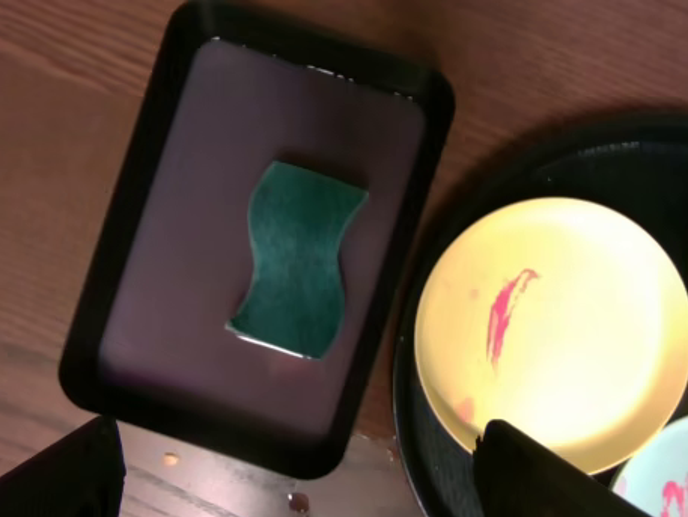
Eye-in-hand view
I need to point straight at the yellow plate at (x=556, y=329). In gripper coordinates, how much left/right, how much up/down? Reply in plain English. It's 17.8 cm right and 11.2 cm down.
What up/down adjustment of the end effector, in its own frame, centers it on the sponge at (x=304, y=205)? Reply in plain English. Go 2.7 cm down.
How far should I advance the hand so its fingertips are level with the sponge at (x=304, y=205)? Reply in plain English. Estimated 22.9 cm.
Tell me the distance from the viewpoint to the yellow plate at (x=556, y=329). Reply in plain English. Close to 33.7 cm.
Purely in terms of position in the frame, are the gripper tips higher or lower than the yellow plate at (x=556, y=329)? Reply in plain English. In the frame, the gripper tips appear lower than the yellow plate at (x=556, y=329).
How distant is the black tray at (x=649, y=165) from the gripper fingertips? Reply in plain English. roughly 36.1 cm
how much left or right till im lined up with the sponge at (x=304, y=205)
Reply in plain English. It comes to 0.3 cm right.
